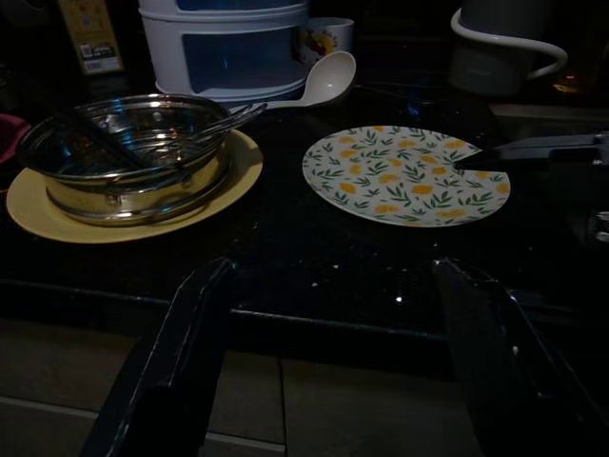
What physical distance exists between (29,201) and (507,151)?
374 mm

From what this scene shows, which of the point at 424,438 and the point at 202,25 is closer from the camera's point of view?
the point at 424,438

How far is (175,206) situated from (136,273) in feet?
0.204

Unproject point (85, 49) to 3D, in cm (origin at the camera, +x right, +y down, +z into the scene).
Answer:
(-36.5, -29.0, 64.0)

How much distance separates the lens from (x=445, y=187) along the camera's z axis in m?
0.358

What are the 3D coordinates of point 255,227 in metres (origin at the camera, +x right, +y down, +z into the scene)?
(-0.042, 0.001, 0.319)

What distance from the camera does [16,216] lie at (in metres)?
0.299

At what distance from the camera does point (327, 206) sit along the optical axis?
0.342 m

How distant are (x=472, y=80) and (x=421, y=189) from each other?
318 millimetres

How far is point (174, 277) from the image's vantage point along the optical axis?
0.273m

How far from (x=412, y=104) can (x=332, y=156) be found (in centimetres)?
21.0

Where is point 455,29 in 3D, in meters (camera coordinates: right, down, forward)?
(0.215, -0.283, 0.558)

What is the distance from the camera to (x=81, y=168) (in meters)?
0.348

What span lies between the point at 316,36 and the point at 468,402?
0.610m

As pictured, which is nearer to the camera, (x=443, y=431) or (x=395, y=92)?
(x=443, y=431)

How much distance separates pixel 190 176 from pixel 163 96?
14.1 cm

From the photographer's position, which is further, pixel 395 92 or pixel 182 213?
pixel 395 92

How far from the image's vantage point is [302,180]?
37.7 centimetres

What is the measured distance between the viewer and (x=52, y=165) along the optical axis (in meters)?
0.329

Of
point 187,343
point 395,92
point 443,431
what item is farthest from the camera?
point 395,92

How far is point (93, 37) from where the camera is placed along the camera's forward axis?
63.6 centimetres

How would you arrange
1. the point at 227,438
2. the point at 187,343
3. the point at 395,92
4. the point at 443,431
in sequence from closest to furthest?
the point at 187,343 → the point at 443,431 → the point at 227,438 → the point at 395,92

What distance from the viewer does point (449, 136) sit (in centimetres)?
43.6
